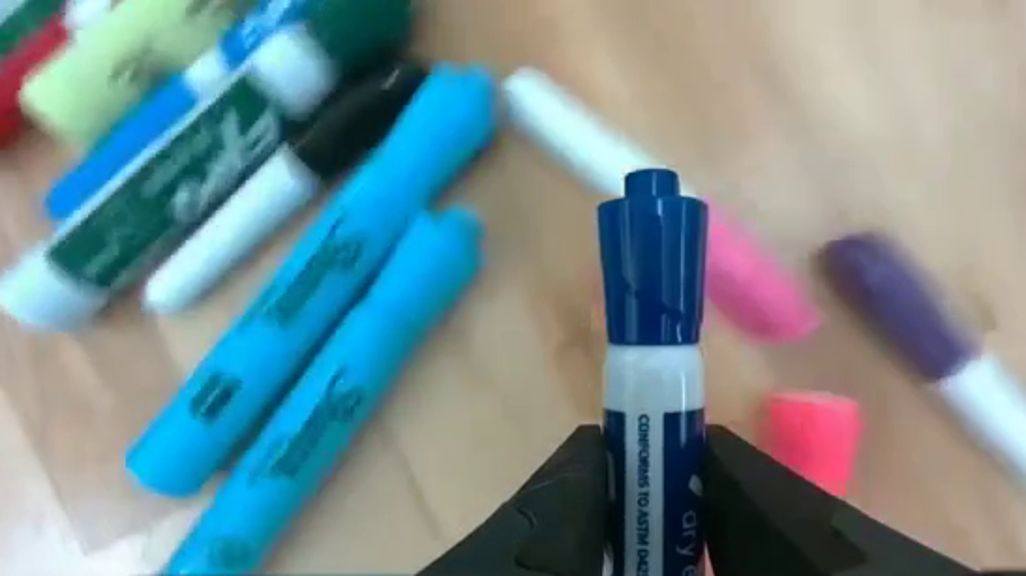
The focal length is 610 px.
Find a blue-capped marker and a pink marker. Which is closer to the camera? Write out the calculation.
Blue-capped marker: at (651, 357), depth: about 9.2 cm
Pink marker: at (753, 278), depth: about 13.6 cm
Compare the depths: 9.2 < 13.6
Closer: blue-capped marker
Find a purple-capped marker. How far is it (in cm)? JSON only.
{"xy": [966, 376], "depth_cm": 13.2}
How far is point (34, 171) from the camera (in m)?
0.16
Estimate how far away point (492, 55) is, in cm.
14.7
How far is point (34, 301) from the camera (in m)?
0.14
